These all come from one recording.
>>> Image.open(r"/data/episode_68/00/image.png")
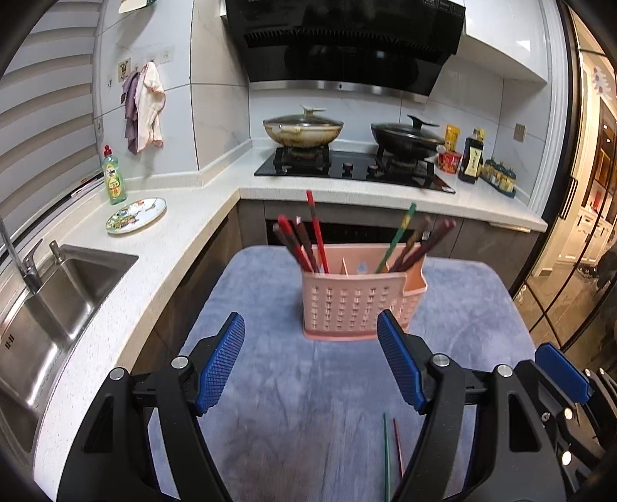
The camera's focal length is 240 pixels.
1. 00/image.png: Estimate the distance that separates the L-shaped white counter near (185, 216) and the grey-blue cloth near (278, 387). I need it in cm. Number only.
47.2
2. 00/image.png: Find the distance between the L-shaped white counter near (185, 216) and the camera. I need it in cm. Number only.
55.5
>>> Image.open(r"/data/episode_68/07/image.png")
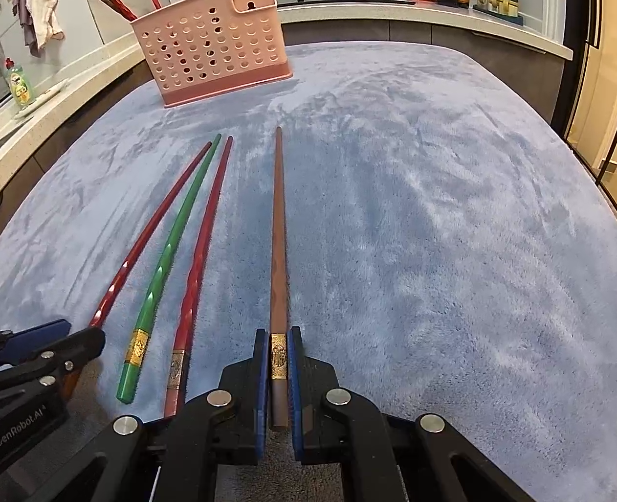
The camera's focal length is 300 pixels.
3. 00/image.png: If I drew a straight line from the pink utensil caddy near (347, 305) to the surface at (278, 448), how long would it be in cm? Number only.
22.1
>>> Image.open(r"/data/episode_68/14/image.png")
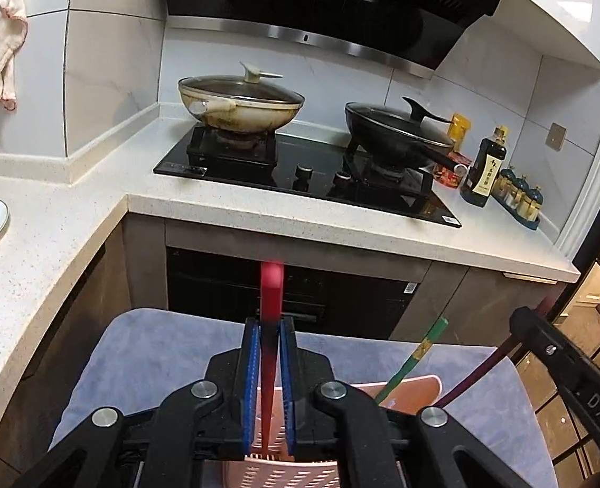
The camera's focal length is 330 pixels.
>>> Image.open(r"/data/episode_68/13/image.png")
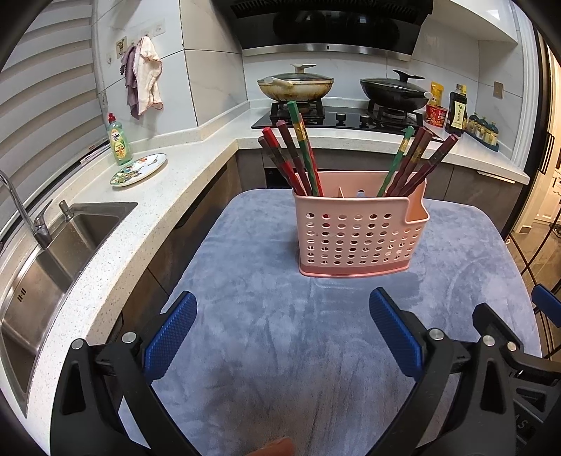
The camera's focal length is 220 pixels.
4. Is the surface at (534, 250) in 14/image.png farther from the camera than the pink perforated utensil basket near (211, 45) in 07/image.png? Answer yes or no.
yes
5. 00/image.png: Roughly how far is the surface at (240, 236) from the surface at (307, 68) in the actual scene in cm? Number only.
80.9
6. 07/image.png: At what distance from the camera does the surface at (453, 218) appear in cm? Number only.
16.6
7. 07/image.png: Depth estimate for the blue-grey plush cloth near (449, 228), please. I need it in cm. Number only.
16.2
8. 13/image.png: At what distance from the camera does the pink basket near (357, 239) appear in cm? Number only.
26.2
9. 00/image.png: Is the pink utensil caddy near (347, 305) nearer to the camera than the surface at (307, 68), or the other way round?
pink utensil caddy near (347, 305)
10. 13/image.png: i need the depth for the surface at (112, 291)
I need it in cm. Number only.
23.9
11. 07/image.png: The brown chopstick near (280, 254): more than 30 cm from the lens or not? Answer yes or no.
no
